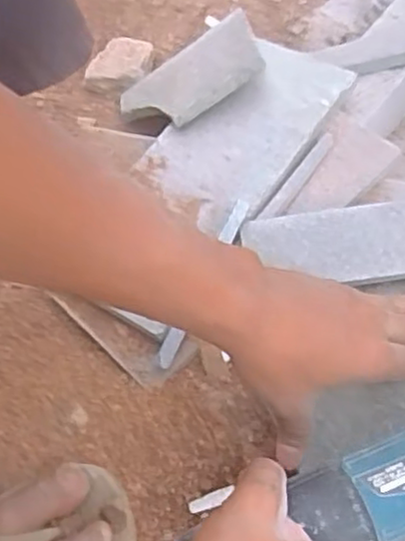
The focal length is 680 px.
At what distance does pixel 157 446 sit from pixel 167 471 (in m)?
0.022

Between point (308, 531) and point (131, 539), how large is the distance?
16.1 centimetres

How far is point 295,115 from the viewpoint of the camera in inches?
24.34

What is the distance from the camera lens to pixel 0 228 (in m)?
0.305

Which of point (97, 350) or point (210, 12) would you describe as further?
point (210, 12)

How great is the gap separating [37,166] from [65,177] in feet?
0.045

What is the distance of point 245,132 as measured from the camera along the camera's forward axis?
2.040 ft

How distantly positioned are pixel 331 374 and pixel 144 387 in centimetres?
19.0

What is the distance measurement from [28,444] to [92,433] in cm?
4.9

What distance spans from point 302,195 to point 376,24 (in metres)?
0.231

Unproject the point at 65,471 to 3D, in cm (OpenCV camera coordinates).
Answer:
(-9.6, 14.2, 46.7)

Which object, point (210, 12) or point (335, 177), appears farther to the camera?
point (210, 12)

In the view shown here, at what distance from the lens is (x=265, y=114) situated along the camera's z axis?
0.626 meters

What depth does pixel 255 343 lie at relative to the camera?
0.376m

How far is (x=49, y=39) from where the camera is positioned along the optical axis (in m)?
0.386

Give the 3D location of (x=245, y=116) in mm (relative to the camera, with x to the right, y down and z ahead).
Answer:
(39, -136, 631)

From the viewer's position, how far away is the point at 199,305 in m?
0.353

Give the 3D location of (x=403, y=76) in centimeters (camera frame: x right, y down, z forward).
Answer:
(18.9, -17.9, 66.0)

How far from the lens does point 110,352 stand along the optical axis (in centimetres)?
56.8

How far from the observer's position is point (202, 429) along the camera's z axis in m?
0.510
